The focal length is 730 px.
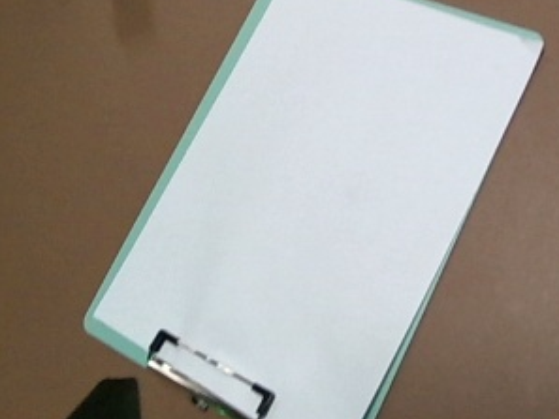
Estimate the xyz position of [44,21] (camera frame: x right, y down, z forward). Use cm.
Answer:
(-19.8, -16.2, 65.1)

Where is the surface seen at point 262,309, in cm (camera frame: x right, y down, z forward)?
(-0.9, 6.4, 49.2)

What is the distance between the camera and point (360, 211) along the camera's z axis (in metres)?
0.479

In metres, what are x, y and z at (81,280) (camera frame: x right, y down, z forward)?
(-0.139, 0.049, 0.563)

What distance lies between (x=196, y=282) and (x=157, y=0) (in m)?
0.240

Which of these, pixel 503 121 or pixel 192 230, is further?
pixel 192 230

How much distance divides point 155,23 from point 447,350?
1.143 feet

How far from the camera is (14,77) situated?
647 mm

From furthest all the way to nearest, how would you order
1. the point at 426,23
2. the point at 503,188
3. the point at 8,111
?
the point at 8,111 → the point at 426,23 → the point at 503,188

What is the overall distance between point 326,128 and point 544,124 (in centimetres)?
14.9

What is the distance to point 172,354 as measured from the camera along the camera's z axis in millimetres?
509

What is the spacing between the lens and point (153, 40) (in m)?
0.595

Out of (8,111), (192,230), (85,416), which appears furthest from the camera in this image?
(8,111)

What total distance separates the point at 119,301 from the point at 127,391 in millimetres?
394

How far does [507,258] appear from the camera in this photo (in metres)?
0.432

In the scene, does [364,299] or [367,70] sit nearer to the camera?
[364,299]

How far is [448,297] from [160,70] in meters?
0.290

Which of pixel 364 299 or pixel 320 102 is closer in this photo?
pixel 364 299

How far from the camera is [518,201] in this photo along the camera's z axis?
1.433 feet

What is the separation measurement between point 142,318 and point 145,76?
188mm

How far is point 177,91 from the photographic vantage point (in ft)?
1.872

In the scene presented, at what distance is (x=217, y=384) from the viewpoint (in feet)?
1.603

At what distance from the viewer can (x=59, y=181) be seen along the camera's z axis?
596mm
